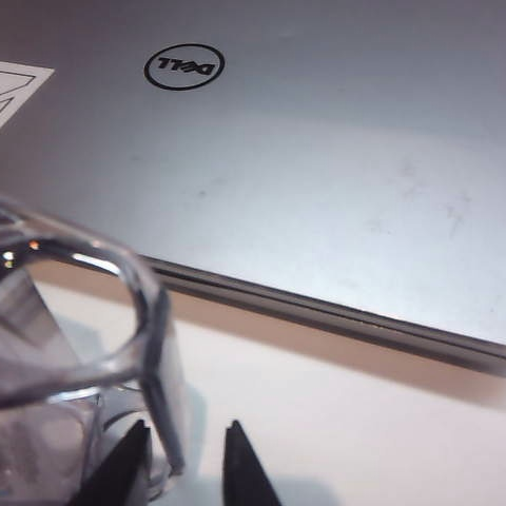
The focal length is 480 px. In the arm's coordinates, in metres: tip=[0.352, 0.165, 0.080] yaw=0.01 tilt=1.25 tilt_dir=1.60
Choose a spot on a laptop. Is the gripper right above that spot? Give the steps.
Laptop: pixel (319, 163)
Going straight down, the gripper lands: below the picture
Error right in the picture ≈ 0.039 m
Error up in the picture ≈ 0.118 m
Picture right, in the arm's axes = (cos(yaw), sin(yaw)) = (cos(0.01), sin(0.01)) = (1.000, 0.010)
Picture up, in the arm's axes = (-sin(yaw), cos(yaw)) = (-0.010, 1.000)
Move = error right × picture right + error up × picture up = 0.039 × (1.000, 0.010) + 0.118 × (-0.010, 1.000) = (0.038, 0.118) m
Goal = tip + move = (0.352, 0.165) + (0.038, 0.118) = (0.390, 0.283) m
Length of the move = √(0.038² + 0.118²) = 0.124 m
Lined up (within 0.02 m)? 0.124 ≥ 0.02, so no
